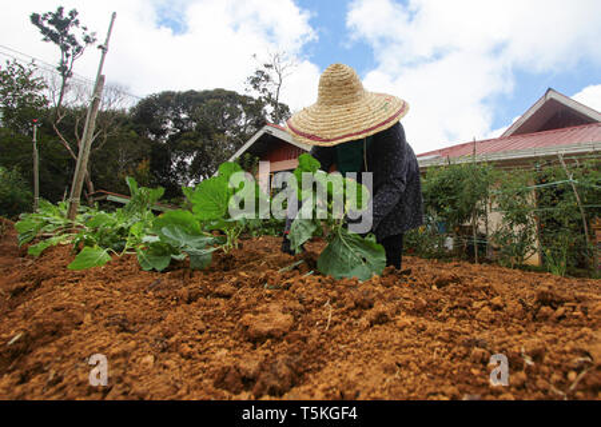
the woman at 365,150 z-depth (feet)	6
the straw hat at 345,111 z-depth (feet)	5
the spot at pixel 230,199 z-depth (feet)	4
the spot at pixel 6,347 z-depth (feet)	3
